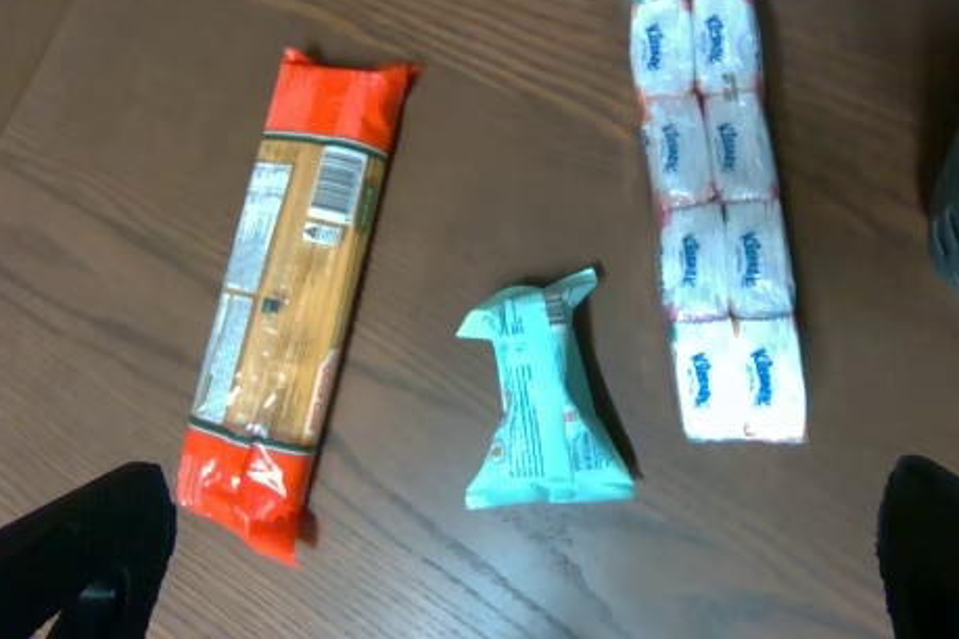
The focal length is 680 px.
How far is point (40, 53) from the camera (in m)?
0.523
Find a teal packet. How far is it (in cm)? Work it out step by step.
Pixel: (554, 462)
Edges: (514, 286), (550, 502)
Size in pixels = sqrt((550 - 514)^2 + (502 - 286)^2) = 219 px
True size: about 11.3 cm
Distance from the camera = focal length * true size / size in pixels = 680 * 11.3 / 219 = 35.1 cm
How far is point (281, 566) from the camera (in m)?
0.407
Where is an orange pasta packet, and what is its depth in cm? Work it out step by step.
Pixel: (318, 176)
Edges: (231, 529), (346, 70)
Size in pixels = sqrt((346 - 231)^2 + (529 - 70)^2) = 473 px
True size: about 27.7 cm
Distance from the camera = focal length * true size / size in pixels = 680 * 27.7 / 473 = 39.8 cm
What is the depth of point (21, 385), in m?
0.478
